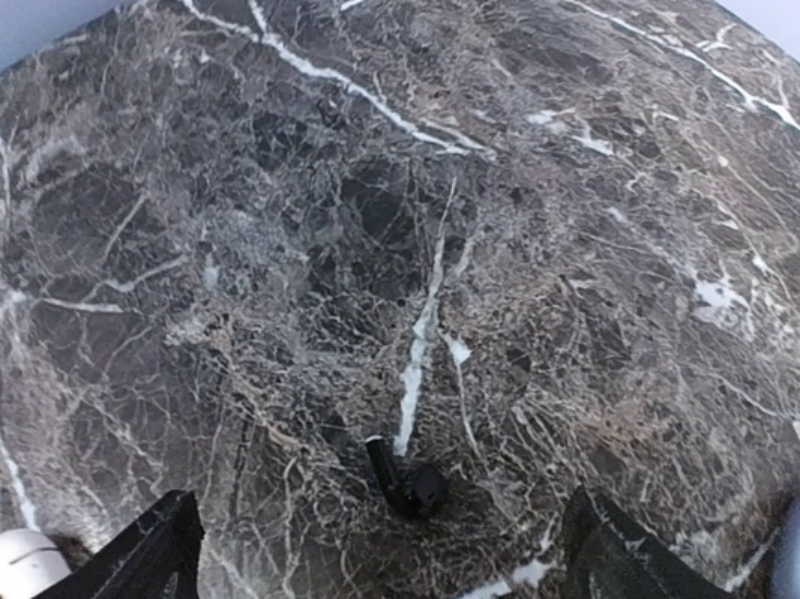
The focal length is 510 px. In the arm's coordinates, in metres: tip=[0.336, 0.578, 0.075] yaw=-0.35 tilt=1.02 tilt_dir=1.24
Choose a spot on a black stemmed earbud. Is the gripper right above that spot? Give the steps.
Black stemmed earbud: pixel (416, 494)
Going straight down, the gripper lands at: (387, 536)
Offset right in the image ≈ 0.010 m
Offset up in the image ≈ 0.013 m
Image right, in the arm's axes = (cos(yaw), sin(yaw)) = (cos(-0.35), sin(-0.35)) = (0.939, -0.343)
Image up, in the arm's axes = (-sin(yaw), cos(yaw)) = (0.343, 0.939)
Move = offset right · image right + offset up · image up = 0.010 · (0.939, -0.343) + 0.013 · (0.343, 0.939) = (0.014, 0.009) m
Target = tip + move = (0.336, 0.578) + (0.014, 0.009) = (0.350, 0.587) m
Distance to move = √(0.014² + 0.009²) = 0.017 m
Lined up (within 0.02 m)? 0.017 < 0.02, so yes
